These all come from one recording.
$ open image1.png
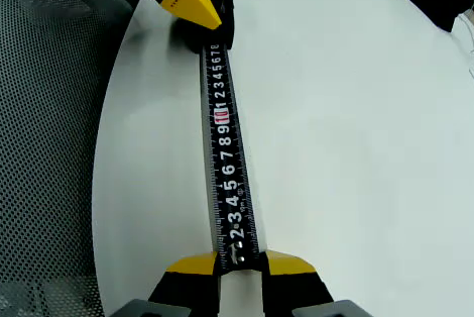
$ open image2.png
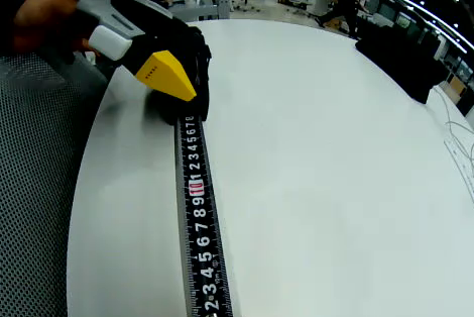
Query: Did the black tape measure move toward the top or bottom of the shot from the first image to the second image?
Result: Bottom.
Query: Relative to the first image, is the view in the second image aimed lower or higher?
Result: Higher.
